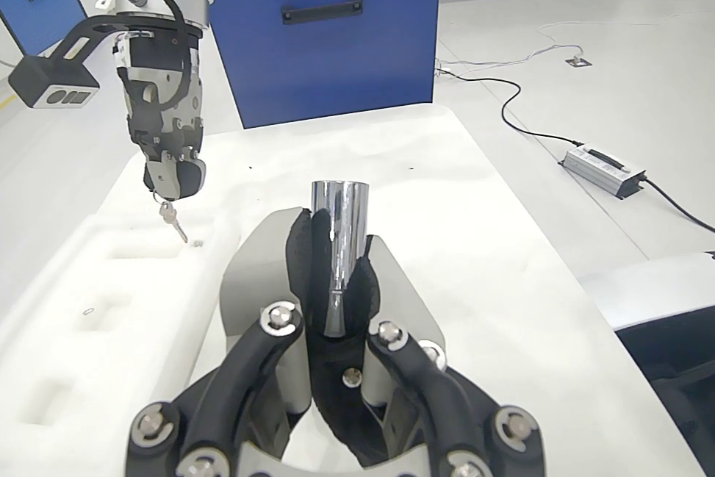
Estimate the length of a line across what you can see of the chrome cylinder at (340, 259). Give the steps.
Physical size ≈ 5.0 cm
Edge pixels: (340, 181), (340, 336)
Size in the image = 336 - 181 = 155 px
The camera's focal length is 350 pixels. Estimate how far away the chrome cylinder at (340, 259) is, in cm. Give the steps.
Distance from the camera = focal length * physical size / size in the image = 350 * 5.0 / 155 = 11.3 cm
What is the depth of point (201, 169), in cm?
35.0
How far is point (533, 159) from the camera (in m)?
1.51
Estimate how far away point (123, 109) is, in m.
2.45
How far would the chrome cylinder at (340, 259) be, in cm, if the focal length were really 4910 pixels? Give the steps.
Distance from the camera = focal length * physical size / size in the image = 4910 * 5.0 / 155 = 158.4 cm
